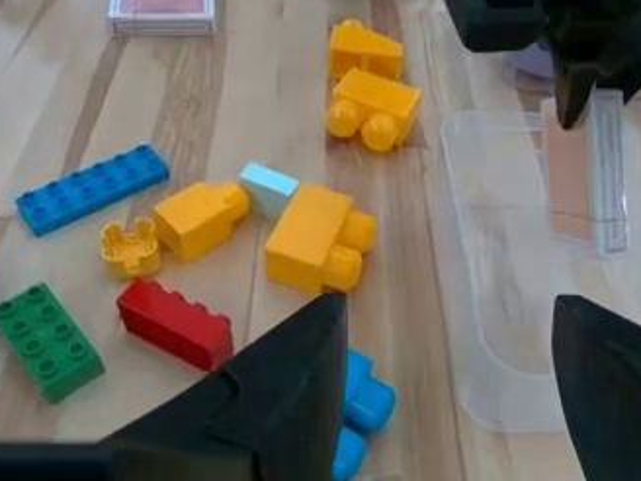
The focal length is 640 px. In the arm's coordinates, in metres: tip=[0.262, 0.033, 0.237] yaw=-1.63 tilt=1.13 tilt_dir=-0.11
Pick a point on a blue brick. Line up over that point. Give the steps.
Blue brick: pixel (51, 206)
Going straight down, the gripper lands: below the image
Error right in the image ≈ -0.210 m
Error up in the image ≈ 0.232 m
Image right, in the arm's axes = (cos(yaw), sin(yaw)) = (cos(-1.63), sin(-1.63)) = (-0.059, -0.998)
Image up, in the arm's axes = (-sin(yaw), cos(yaw)) = (0.998, -0.059)
Move = error right · image right + error up · image up = -0.210 · (-0.059, -0.998) + 0.232 · (0.998, -0.059) = (0.244, 0.196) m
Goal = tip + move = (0.262, 0.033) + (0.244, 0.196) = (0.506, 0.229) m
Length of the move = √(0.244² + 0.196²) = 0.313 m
Lined up before moving (within 0.02 m)? 0.313 ≥ 0.02, so no
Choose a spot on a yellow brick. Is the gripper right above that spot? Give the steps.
Yellow brick: pixel (321, 239)
Going straight down, the gripper lands: below the image
Error right in the image ≈ -0.030 m
Error up in the image ≈ 0.206 m
Image right, in the arm's axes = (cos(yaw), sin(yaw)) = (cos(-1.63), sin(-1.63)) = (-0.059, -0.998)
Image up, in the arm's axes = (-sin(yaw), cos(yaw)) = (0.998, -0.059)
Move = error right · image right + error up · image up = -0.030 · (-0.059, -0.998) + 0.206 · (0.998, -0.059) = (0.207, 0.018) m
Goal = tip + move = (0.262, 0.033) + (0.207, 0.018) = (0.469, 0.051) m
Length of the move = √(0.207² + 0.018²) = 0.208 m
Lined up (within 0.02 m)? 0.208 ≥ 0.02, so no
